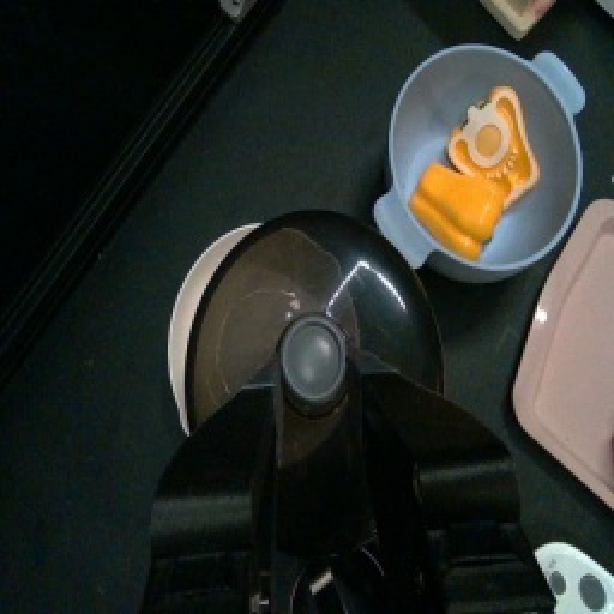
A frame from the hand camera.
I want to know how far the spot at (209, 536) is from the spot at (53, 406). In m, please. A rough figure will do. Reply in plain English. Straight-line distance, the spot at (209, 536) to the spot at (53, 406): 0.23 m.
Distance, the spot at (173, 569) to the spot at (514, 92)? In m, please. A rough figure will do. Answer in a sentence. As the crow flies, the spot at (173, 569) to the spot at (514, 92) is 0.27 m.
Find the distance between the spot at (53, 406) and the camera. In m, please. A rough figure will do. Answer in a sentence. The spot at (53, 406) is at a depth of 0.24 m.
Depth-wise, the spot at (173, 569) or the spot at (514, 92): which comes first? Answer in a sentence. Between the spot at (173, 569) and the spot at (514, 92), the one closer to the camera is the spot at (173, 569).
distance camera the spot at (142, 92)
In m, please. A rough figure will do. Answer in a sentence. The camera sees the spot at (142, 92) at a depth of 0.26 m.
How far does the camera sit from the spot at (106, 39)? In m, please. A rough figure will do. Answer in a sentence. Along the camera's viewing axis, the spot at (106, 39) is 0.22 m out.
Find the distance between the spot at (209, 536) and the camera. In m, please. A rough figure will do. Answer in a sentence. The camera sees the spot at (209, 536) at a depth of 0.07 m.
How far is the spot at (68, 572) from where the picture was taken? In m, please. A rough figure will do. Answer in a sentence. Relative to the camera, the spot at (68, 572) sits at a depth of 0.22 m.
